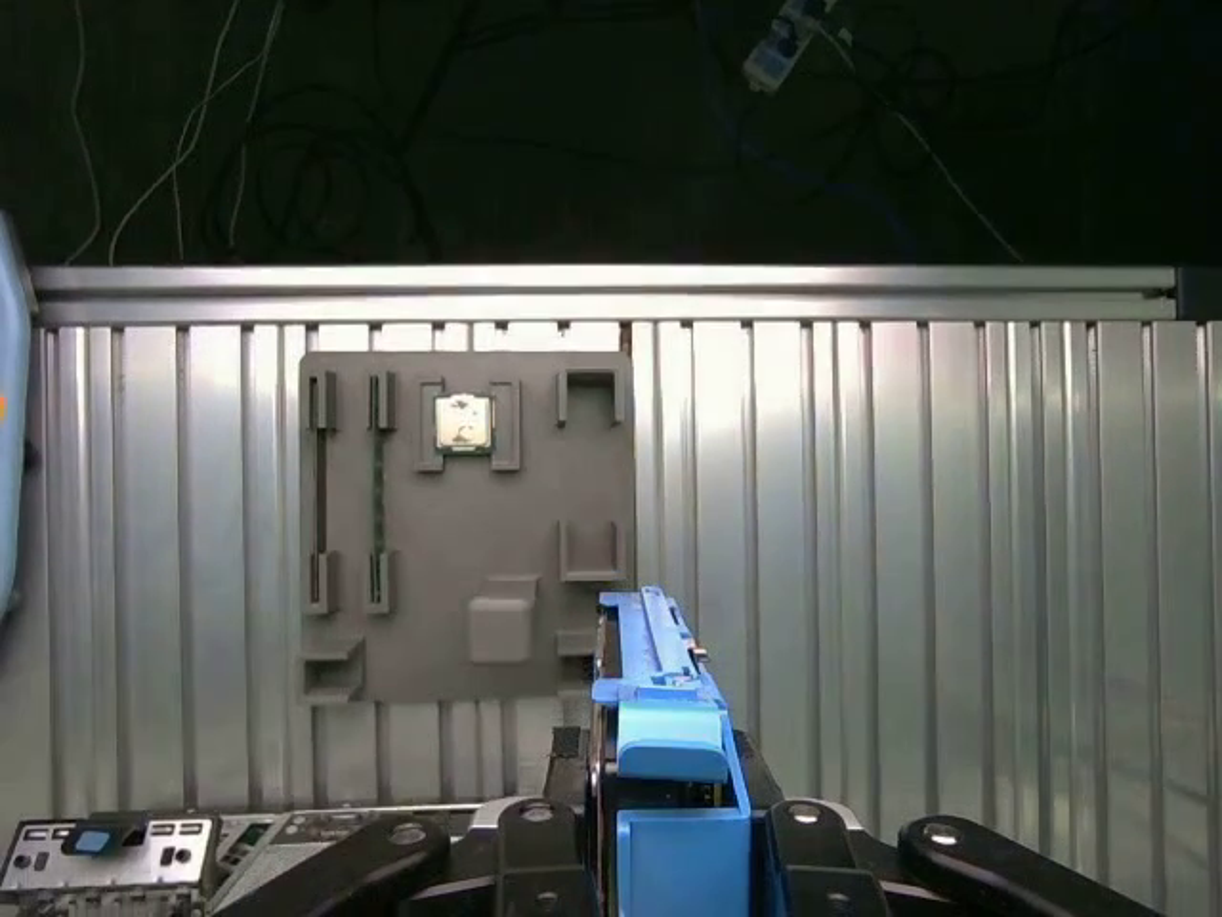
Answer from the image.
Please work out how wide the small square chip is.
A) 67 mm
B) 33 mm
B
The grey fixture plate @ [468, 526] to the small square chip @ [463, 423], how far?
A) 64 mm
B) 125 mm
A
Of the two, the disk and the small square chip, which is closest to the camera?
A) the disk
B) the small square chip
A
